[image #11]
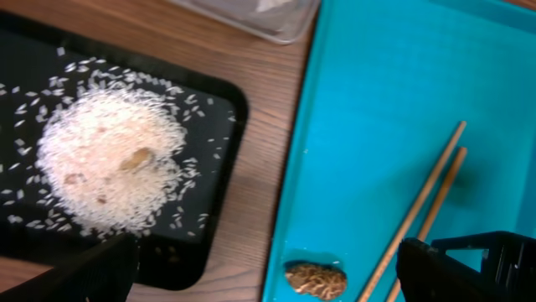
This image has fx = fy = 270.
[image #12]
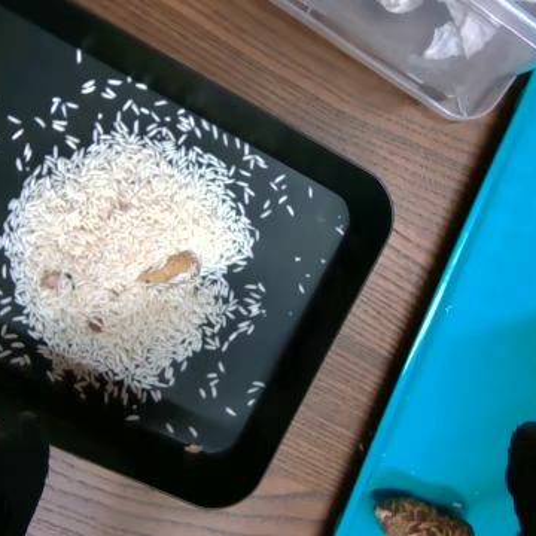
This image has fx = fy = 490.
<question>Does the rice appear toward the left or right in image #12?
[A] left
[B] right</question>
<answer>A</answer>
